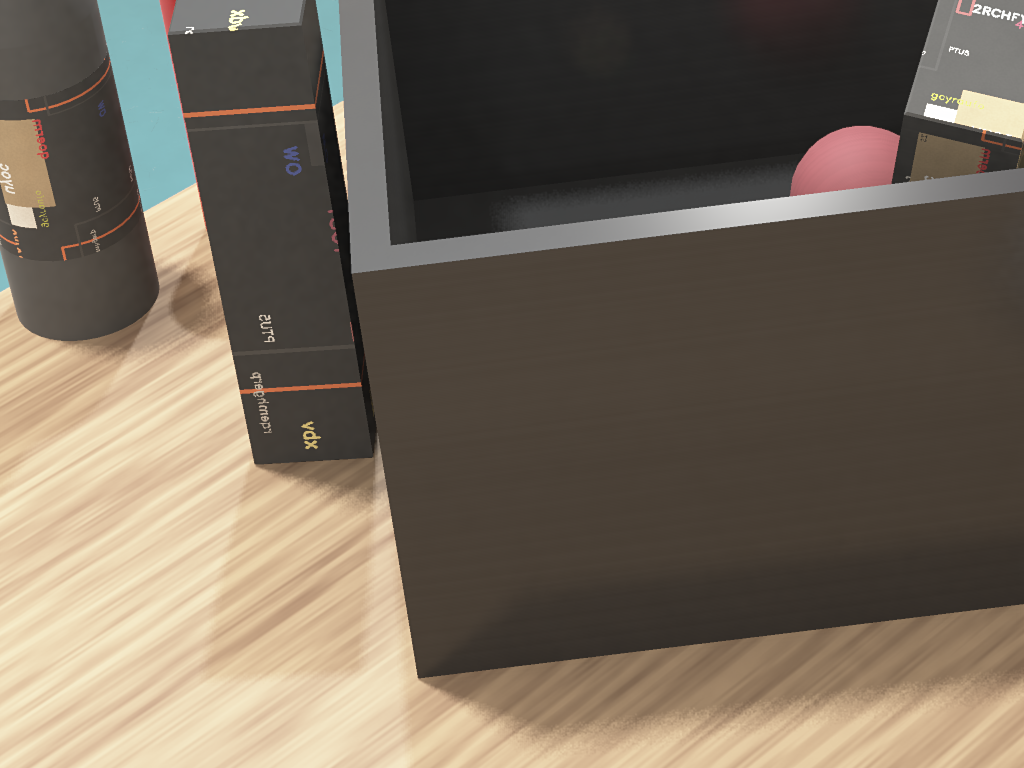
depth of the box near column 276, row 222
(in inches) Just the number.

36.3

Can you estimate how far pixel column 494, row 644 is from the box near column 276, row 222? (in inches) Just the number.

6.6

From the camera, how far is pixel column 818, row 98? (in inches) Just the number.

43.3

What is the depth value of pixel column 494, row 644? (in inches) Just the number.

34.8

How far does pixel column 862, row 42 lie from the point of view of this shot? (in inches) Just the number.

42.7

